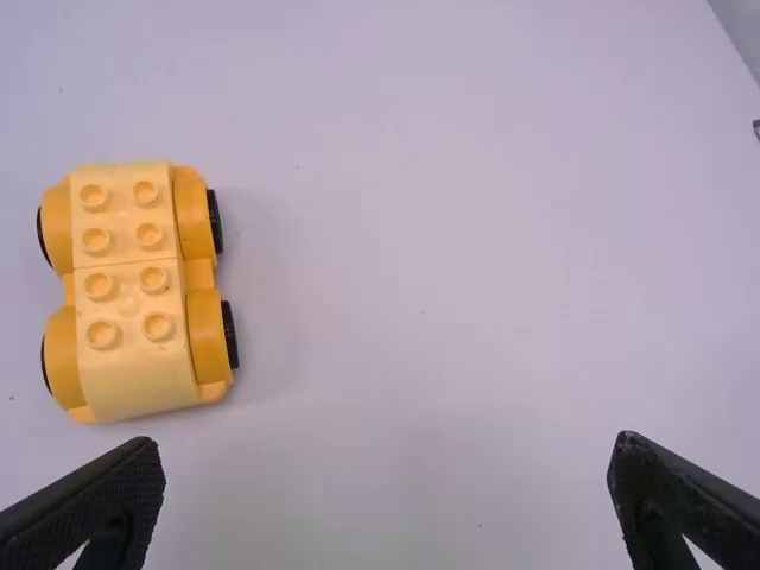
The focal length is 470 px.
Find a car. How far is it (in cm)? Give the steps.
Pixel: (134, 298)
Endpoints: (113, 164), (147, 414)
Apparent span = √((147 - 113)² + (414 - 164)²) = 252 px
Physical span ≈ 8.7 cm
Depth = focal length · physical span / apparent span = 470 · 8.7 / 252 = 16.2 cm
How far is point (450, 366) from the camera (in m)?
0.211
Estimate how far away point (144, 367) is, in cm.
14.7
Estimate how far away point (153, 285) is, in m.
0.153
